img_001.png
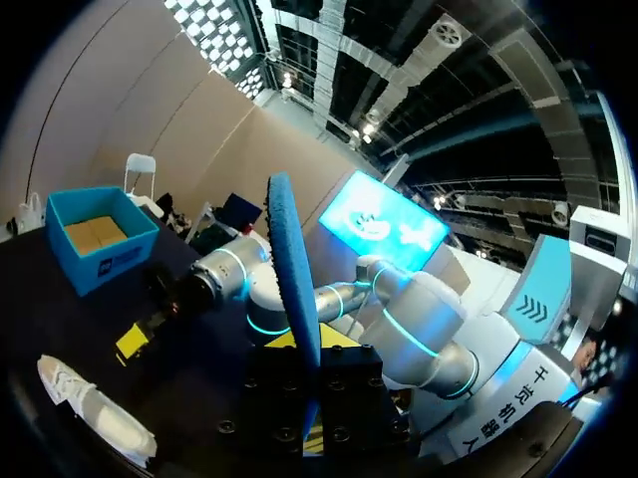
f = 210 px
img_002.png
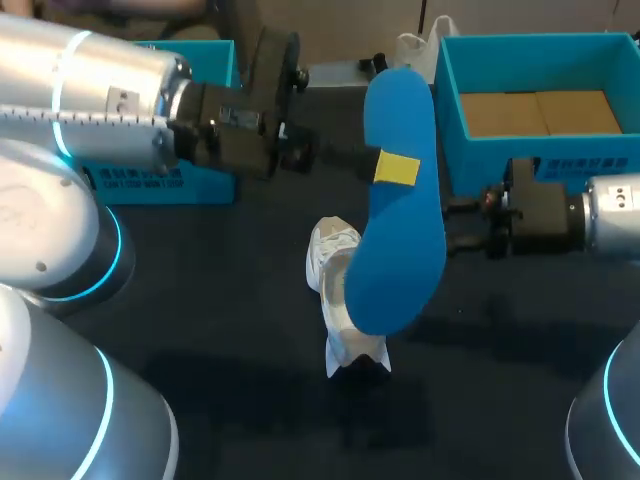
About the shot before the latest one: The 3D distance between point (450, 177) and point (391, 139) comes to 7 feet.
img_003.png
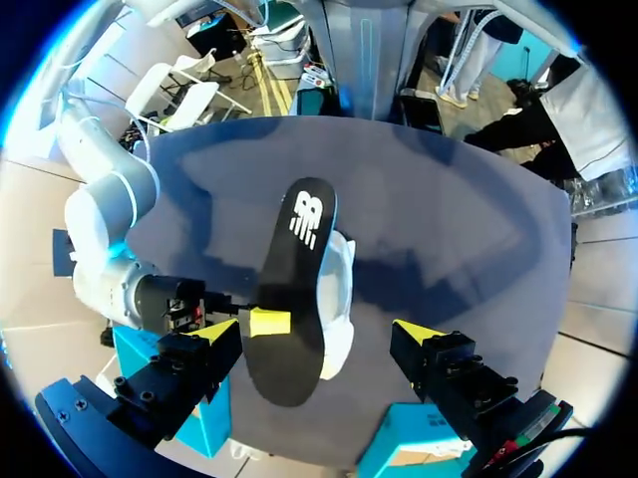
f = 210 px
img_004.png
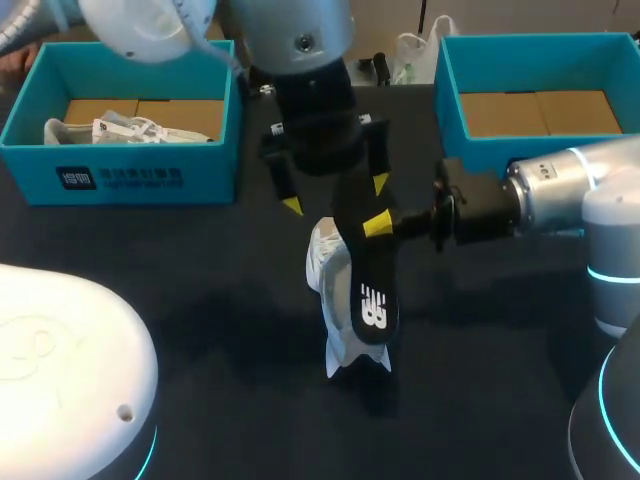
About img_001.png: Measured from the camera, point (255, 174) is 7 feet away.
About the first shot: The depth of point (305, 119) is 19 feet.
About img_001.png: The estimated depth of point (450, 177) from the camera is 15 feet.
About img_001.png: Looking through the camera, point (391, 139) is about 18 feet away.
